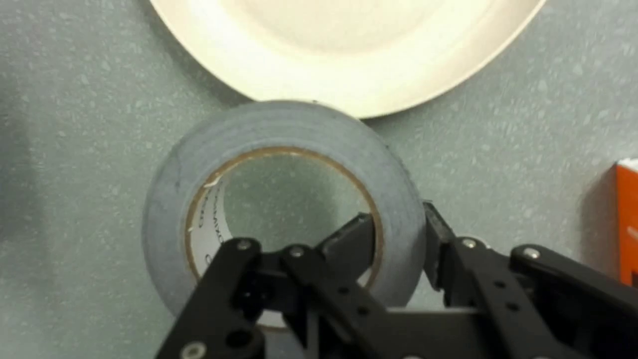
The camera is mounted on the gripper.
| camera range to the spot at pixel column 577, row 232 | 10.5 in |
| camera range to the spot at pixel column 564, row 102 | 9.5 in |
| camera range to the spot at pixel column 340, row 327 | 3.5 in |
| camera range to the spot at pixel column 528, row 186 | 10.3 in |
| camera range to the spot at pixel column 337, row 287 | 3.9 in |
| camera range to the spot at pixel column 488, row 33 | 8.4 in |
